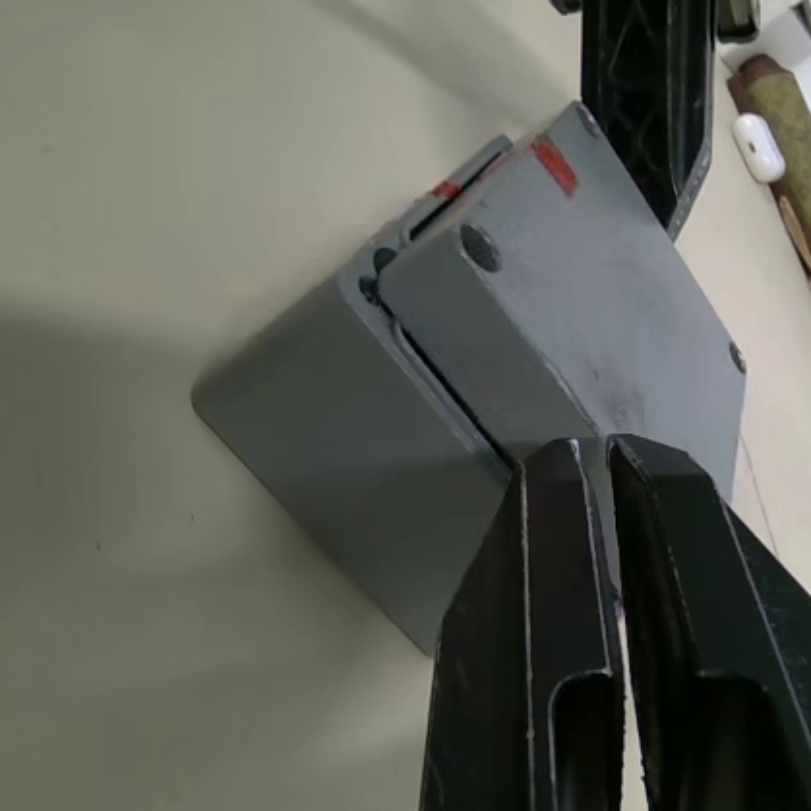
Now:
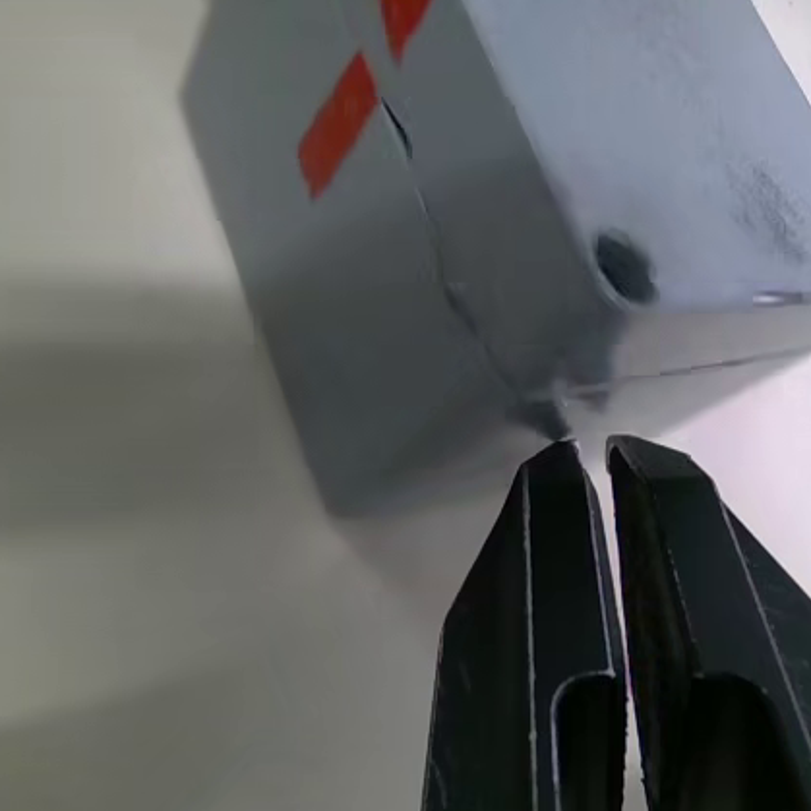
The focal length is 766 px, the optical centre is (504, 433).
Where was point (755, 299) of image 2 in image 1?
hidden
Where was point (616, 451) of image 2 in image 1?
on the gripper
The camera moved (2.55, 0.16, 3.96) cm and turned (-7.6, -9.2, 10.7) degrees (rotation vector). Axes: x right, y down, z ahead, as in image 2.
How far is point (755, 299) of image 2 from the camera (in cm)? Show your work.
In image 1: hidden, so can't triangulate
Estimated depth ≈ 8.2 cm
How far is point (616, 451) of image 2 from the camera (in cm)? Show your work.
In image 1: it moves with the camera, so can't triangulate
Estimated depth ≈ 9.4 cm
